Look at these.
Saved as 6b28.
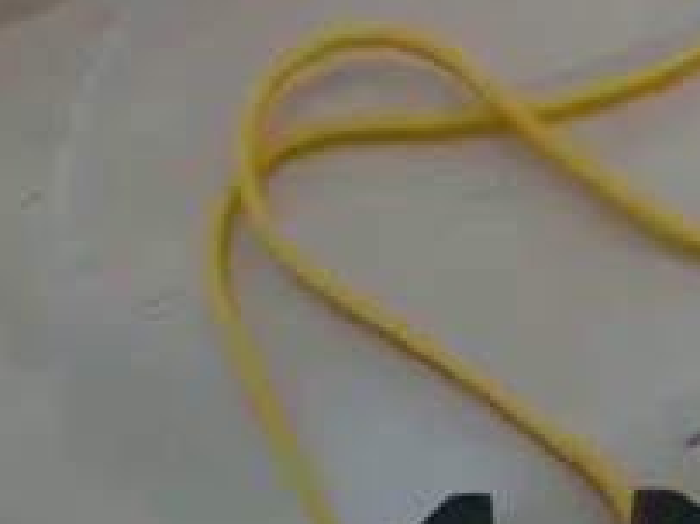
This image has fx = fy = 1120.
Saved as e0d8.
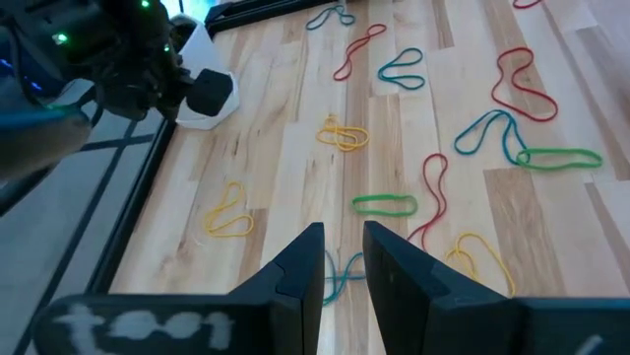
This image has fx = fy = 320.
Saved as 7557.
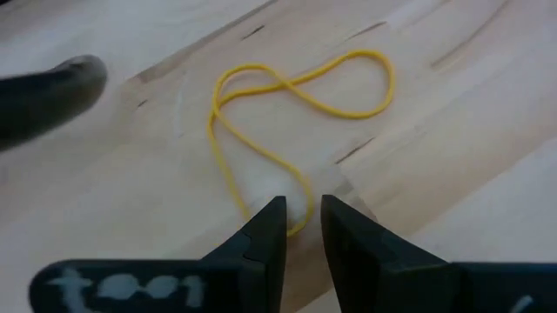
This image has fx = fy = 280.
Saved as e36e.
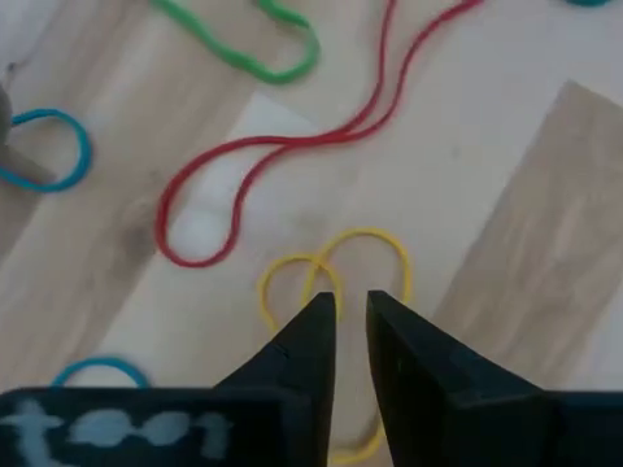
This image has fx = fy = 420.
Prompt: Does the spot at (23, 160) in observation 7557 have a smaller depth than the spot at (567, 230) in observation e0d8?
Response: yes

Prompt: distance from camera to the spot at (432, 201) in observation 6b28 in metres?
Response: 0.127m

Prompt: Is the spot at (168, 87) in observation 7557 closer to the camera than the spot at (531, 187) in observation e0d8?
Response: yes

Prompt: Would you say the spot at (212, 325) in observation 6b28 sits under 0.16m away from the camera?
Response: yes

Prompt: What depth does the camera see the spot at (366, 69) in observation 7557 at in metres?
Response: 0.128m

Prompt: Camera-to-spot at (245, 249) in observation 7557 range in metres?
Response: 0.065m

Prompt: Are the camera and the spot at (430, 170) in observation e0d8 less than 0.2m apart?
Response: no

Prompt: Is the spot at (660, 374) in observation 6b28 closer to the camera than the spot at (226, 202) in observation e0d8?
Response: yes

